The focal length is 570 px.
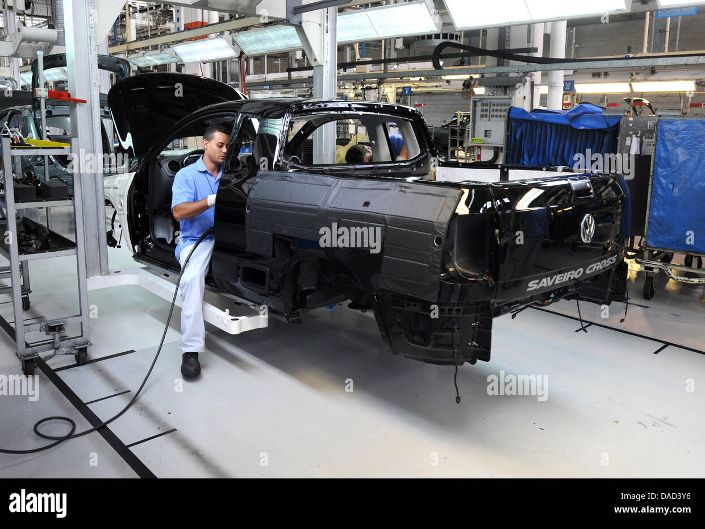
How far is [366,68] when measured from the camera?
48.9 feet

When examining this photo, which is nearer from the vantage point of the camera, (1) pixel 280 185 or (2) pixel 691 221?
(1) pixel 280 185

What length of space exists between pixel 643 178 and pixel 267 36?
4969 mm

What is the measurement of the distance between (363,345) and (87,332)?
1.84 m

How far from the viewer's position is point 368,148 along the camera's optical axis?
5.59 metres

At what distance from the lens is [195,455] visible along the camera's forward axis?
264cm

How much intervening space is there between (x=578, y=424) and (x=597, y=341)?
55.4 inches

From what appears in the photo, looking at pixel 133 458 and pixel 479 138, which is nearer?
pixel 133 458

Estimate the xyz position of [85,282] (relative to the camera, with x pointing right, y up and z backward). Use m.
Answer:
(-1.71, -0.11, -3.65)

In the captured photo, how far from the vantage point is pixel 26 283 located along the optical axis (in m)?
4.73

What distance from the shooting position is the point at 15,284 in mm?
3300

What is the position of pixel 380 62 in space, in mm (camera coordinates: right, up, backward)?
(476, 3463, -9823)

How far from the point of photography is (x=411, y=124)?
4256 mm

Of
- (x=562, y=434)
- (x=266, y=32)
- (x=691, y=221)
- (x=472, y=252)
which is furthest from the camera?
(x=266, y=32)

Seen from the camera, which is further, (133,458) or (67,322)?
(67,322)

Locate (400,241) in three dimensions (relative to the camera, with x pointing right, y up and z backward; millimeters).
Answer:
(209, 98, -2481)

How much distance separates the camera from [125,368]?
11.9 feet

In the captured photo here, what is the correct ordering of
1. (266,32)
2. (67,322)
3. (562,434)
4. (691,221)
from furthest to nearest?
(266,32)
(691,221)
(67,322)
(562,434)

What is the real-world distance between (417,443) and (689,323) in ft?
10.2

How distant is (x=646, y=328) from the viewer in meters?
4.54

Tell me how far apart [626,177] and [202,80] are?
4273mm

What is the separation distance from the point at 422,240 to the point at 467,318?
437 millimetres

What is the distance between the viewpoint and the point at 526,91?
7.62 meters
